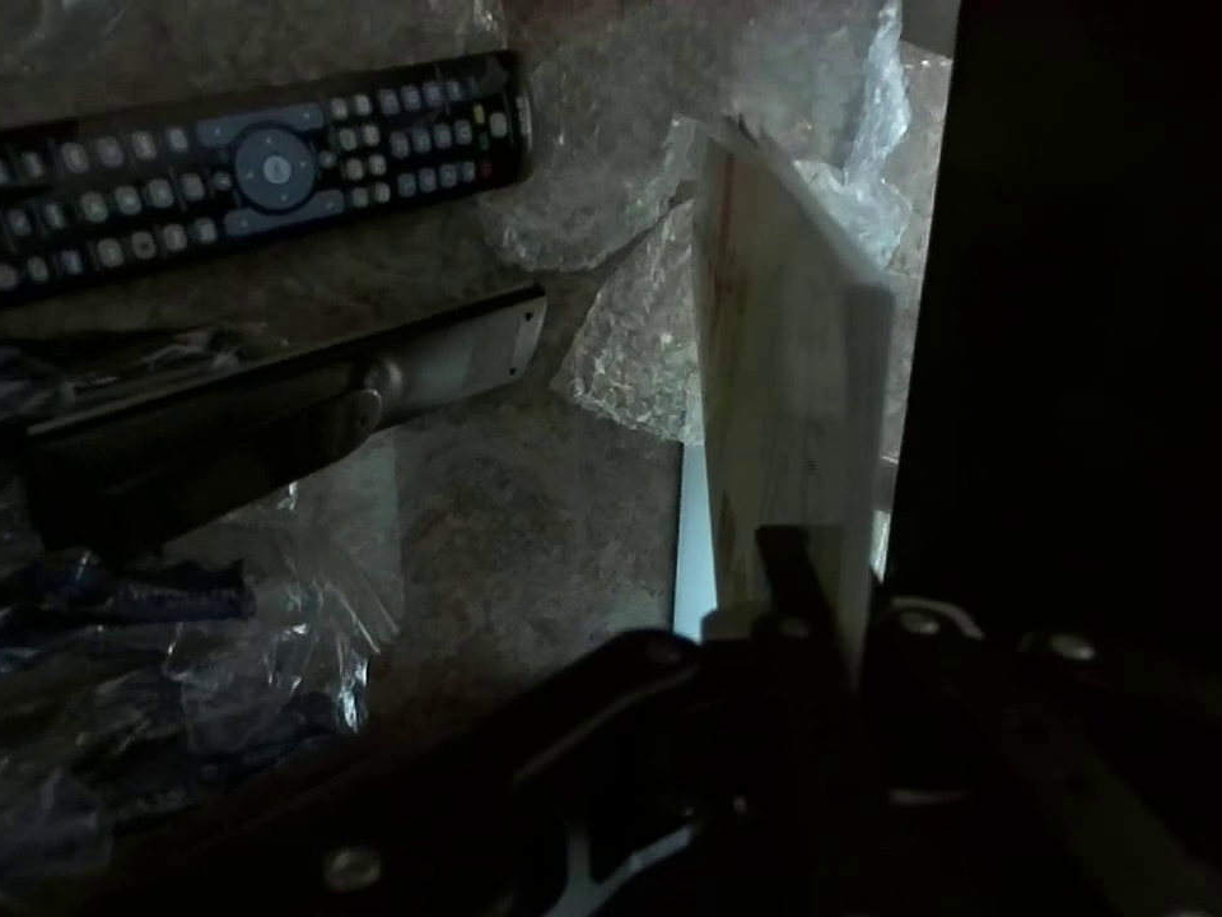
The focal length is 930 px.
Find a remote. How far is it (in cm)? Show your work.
Pixel: (50, 208)
Edges: (196, 99), (221, 255)
Apparent size = √((221 - 196)² + (255 - 99)²) = 158 px
Actual size ≈ 4.7 cm
Depth = focal length · actual size / apparent size = 930 · 4.7 / 158 = 27.7 cm
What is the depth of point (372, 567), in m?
0.400
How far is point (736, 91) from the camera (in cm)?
43.5
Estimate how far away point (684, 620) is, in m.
0.528
